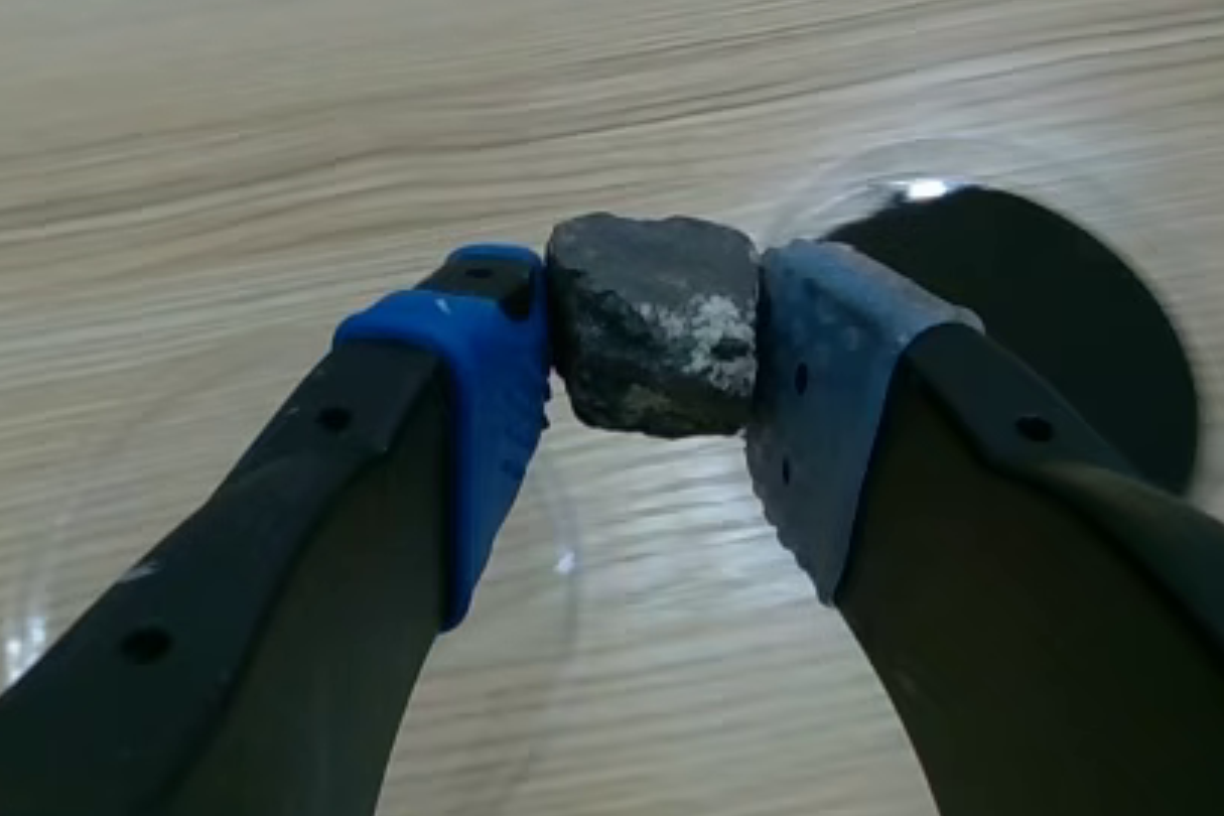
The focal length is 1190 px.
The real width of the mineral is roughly 2.3 cm.
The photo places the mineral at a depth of 12.8 cm.
